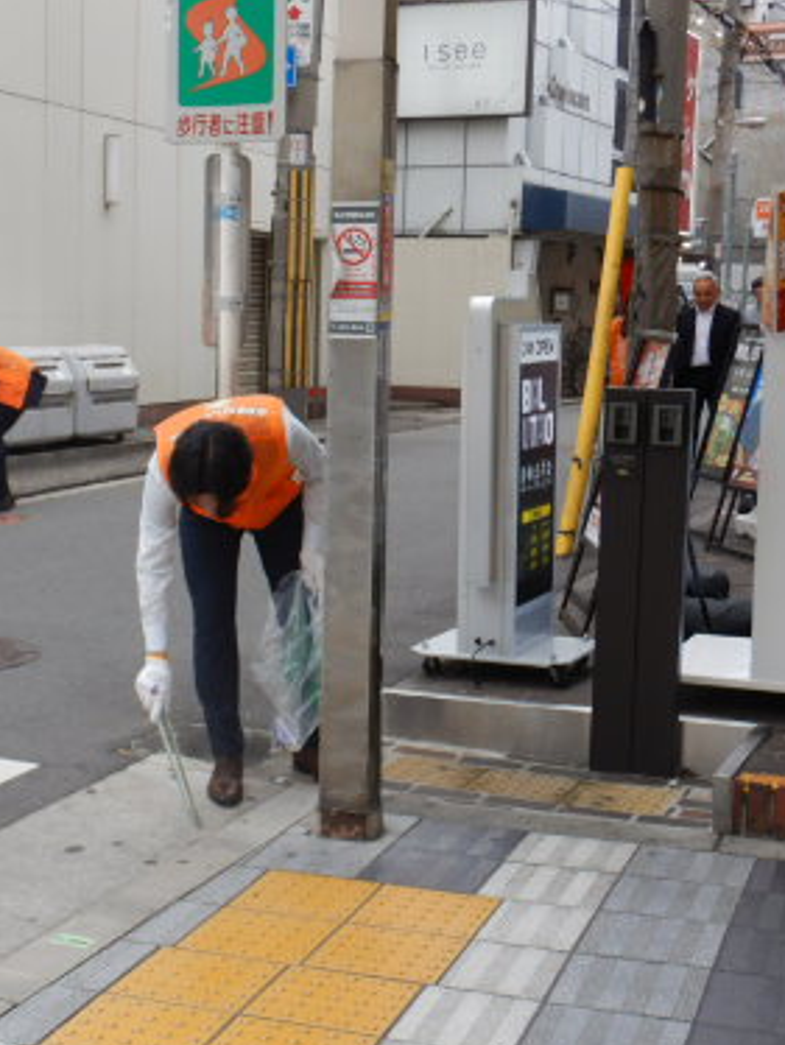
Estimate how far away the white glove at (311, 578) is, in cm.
515.0
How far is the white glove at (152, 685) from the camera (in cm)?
488.0
